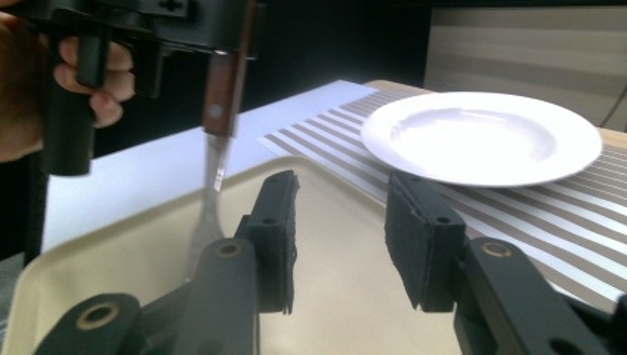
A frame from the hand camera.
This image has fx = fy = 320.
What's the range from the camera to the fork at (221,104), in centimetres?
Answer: 14.2
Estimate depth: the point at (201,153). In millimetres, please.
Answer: 430
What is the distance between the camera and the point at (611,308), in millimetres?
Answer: 184
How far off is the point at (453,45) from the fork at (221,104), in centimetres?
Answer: 154.8
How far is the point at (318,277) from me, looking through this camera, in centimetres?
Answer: 22.5
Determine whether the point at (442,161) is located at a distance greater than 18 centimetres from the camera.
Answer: Yep
